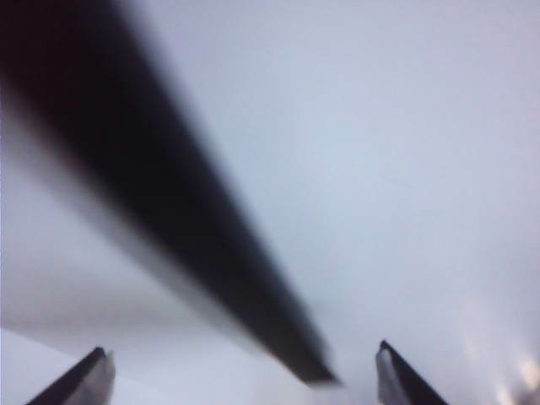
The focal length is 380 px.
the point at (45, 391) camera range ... 78 millimetres
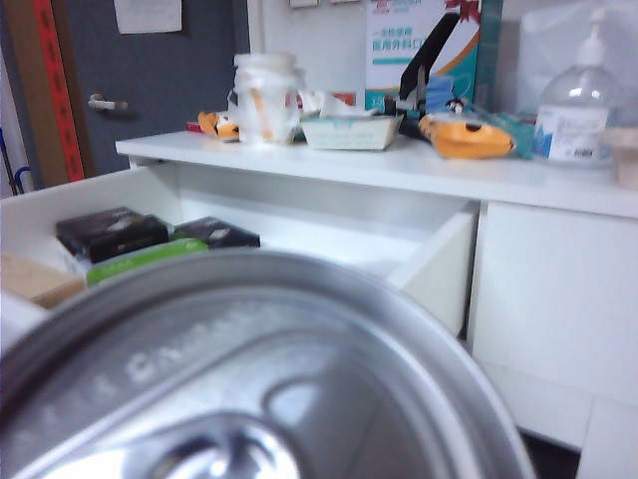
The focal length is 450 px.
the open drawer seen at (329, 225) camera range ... 574 millimetres
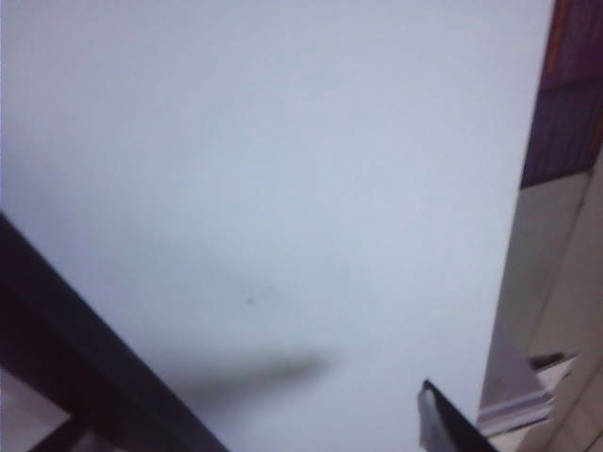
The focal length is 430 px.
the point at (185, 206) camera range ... 80 millimetres
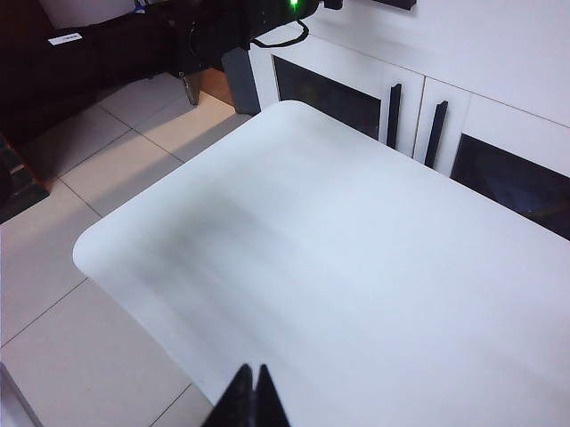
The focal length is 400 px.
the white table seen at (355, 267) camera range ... 525 millimetres
